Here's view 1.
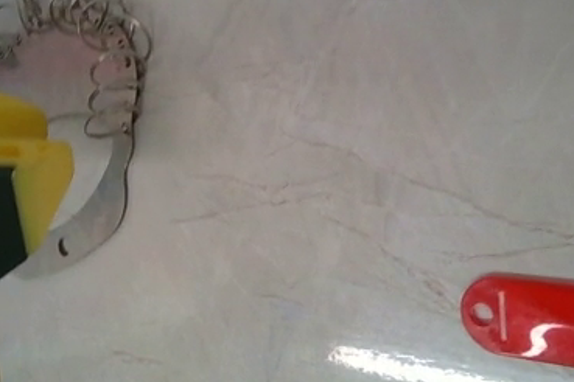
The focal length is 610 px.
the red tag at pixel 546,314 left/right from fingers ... right by 68 millimeters
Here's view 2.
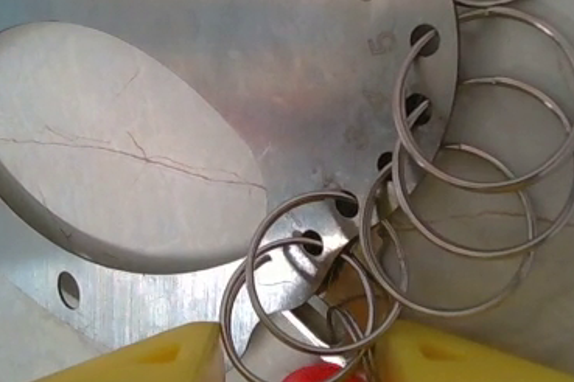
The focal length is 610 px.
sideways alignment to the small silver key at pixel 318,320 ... right by 3 millimeters
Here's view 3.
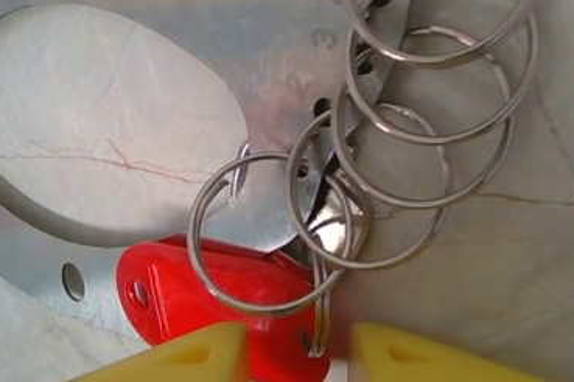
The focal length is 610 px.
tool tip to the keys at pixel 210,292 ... 17 millimeters
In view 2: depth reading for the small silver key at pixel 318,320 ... 100 millimeters
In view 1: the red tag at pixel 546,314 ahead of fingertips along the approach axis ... 56 millimeters
